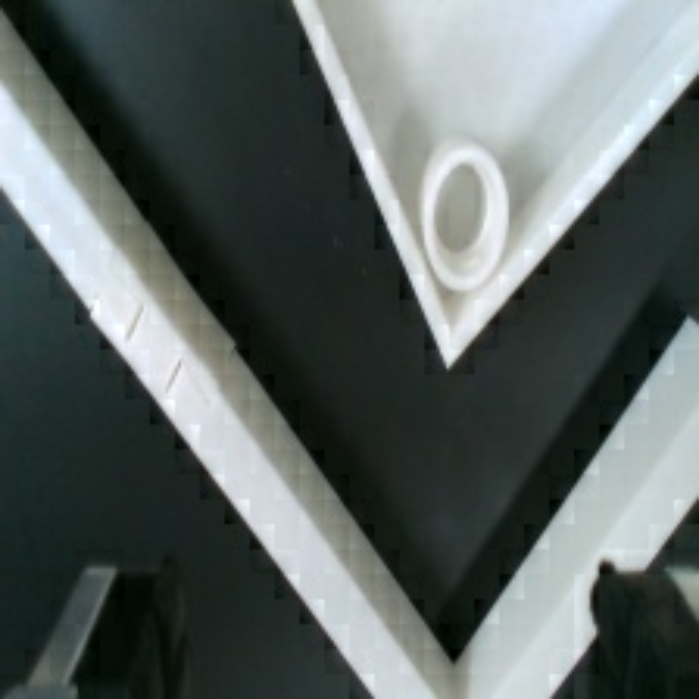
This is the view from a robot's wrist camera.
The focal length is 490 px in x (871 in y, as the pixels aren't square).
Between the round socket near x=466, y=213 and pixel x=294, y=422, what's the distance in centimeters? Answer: 9.8
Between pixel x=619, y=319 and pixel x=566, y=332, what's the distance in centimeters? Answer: 2.4
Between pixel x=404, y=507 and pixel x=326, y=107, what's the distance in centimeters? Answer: 11.5
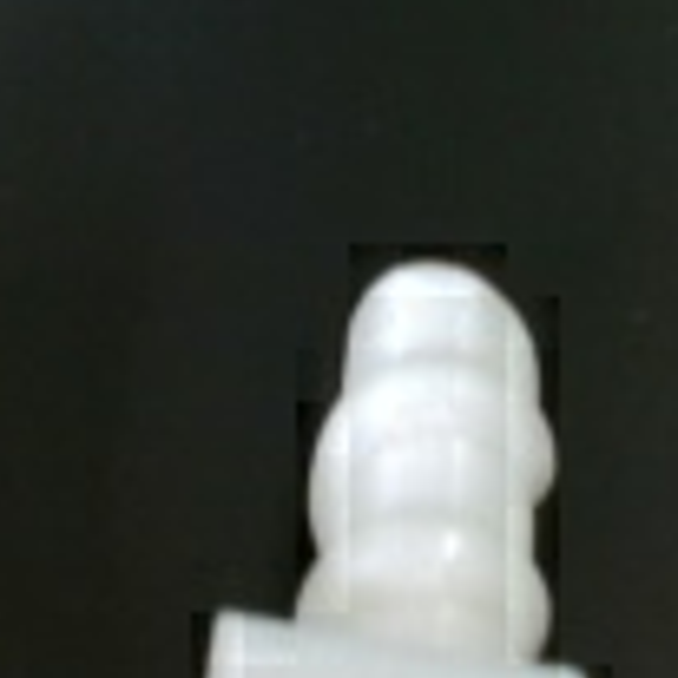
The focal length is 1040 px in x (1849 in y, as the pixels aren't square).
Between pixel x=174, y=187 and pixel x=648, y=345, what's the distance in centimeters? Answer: 6.3
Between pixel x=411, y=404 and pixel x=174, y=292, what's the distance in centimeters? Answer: 4.8
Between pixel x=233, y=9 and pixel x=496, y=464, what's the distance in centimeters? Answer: 7.1
